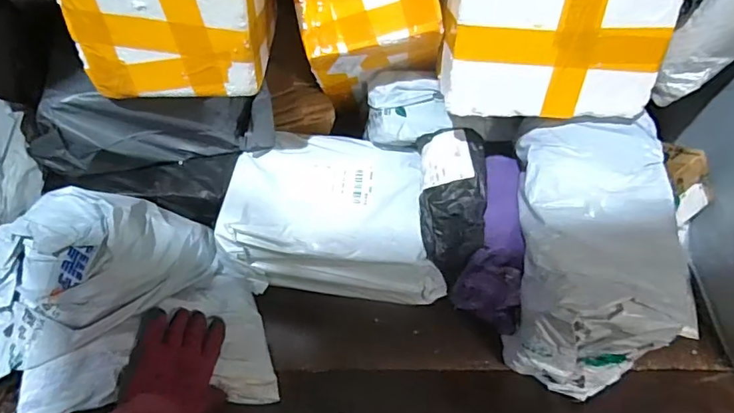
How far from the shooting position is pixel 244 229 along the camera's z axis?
0.63 metres

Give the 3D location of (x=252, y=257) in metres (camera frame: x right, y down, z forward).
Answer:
(-0.150, 0.066, 0.655)

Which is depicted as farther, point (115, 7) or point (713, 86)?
point (713, 86)

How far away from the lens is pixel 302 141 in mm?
750

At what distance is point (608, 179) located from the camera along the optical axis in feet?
1.89

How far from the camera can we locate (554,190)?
1.871 feet

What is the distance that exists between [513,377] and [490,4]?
1.436ft

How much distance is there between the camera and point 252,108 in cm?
66.6

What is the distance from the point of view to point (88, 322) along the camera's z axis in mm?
521

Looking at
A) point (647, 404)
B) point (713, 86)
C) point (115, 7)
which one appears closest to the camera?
point (115, 7)

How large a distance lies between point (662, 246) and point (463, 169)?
0.761 feet

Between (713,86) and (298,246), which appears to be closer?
(298,246)

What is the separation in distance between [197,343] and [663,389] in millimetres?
552

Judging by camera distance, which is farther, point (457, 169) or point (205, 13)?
point (457, 169)

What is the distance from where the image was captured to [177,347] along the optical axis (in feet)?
1.76

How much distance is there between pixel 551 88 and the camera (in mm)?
582

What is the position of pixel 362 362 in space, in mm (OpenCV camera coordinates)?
(-8, 204, 664)

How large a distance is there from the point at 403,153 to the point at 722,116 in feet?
1.39

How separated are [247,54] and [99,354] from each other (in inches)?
14.10

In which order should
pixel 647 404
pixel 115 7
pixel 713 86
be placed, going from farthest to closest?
pixel 713 86 > pixel 647 404 > pixel 115 7

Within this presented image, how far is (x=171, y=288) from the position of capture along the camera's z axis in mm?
597

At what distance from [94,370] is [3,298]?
0.437 feet

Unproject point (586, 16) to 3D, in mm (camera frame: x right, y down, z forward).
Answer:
(227, -198, 547)
